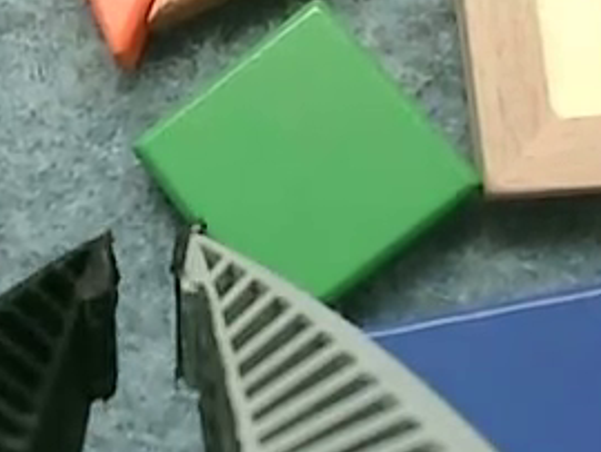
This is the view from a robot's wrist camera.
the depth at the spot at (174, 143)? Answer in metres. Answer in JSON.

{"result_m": 0.143}

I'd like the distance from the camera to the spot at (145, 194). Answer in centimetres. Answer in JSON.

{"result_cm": 15.1}

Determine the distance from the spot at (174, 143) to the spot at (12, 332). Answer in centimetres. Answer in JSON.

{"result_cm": 4.4}

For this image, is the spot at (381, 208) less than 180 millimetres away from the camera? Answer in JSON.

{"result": true}

